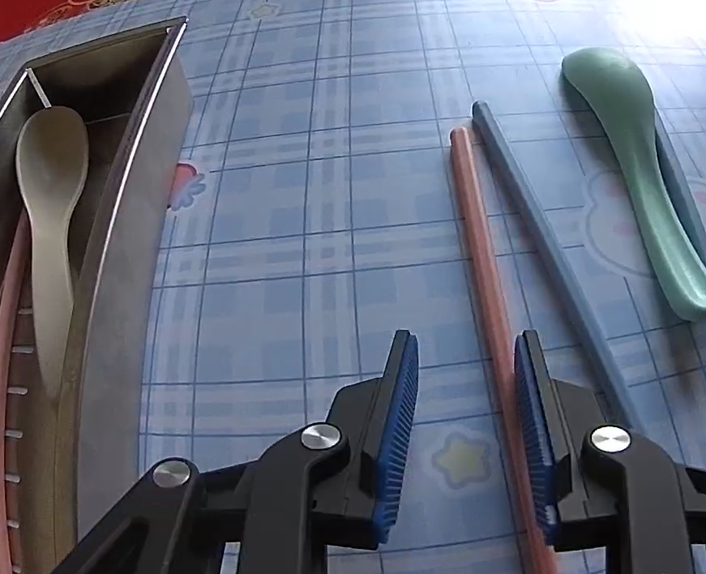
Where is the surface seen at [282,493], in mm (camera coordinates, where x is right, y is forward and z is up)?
(-12, 72, -31)

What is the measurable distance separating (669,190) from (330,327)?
128 millimetres

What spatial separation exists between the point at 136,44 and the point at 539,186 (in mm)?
176

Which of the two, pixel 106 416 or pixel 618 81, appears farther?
pixel 618 81

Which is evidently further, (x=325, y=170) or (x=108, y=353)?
(x=325, y=170)

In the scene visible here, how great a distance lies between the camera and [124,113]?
8.38 inches

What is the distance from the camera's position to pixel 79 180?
183 millimetres

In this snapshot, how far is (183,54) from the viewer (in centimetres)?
23.4

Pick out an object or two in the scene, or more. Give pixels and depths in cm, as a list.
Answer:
- green spoon [636, 164]: 15.3 cm
- long metal tray [134, 180]: 14.5 cm
- desk [321, 164]: 18.2 cm
- blue-grey chopstick [531, 212]: 15.6 cm
- pink chopstick [478, 245]: 15.1 cm
- white spoon [49, 196]: 17.1 cm

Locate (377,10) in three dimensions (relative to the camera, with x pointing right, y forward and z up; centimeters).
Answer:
(0.8, 23.3, 14.3)

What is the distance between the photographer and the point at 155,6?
0.892ft

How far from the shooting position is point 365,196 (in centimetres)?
17.1

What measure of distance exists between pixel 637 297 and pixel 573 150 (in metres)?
0.065

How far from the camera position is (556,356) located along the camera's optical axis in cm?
13.3

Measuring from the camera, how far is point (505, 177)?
0.168 meters

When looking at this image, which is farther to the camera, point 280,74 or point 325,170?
point 280,74

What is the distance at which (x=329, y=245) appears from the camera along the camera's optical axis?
0.163m

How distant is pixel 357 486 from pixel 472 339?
0.073 meters
